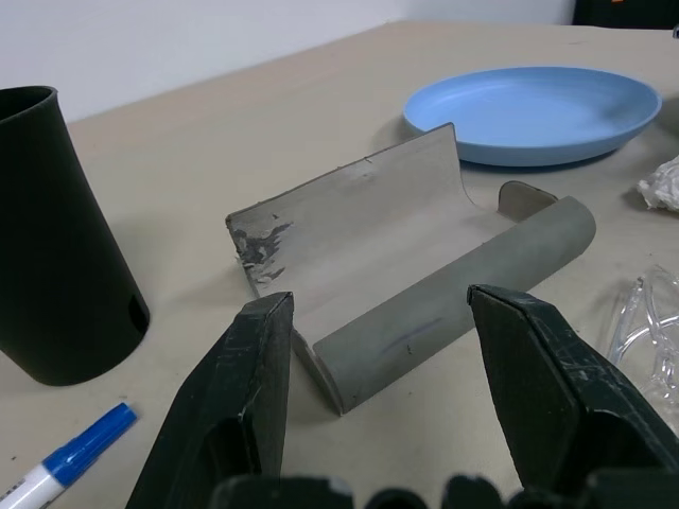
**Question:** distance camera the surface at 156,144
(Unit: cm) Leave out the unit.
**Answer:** 41.2

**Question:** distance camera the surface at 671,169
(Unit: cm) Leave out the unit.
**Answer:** 23.1

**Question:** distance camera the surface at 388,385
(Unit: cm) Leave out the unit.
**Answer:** 17.0

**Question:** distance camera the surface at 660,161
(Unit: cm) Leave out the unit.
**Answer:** 27.6

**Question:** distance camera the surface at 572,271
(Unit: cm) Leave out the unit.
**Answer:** 20.8

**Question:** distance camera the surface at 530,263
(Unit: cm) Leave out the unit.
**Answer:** 19.2

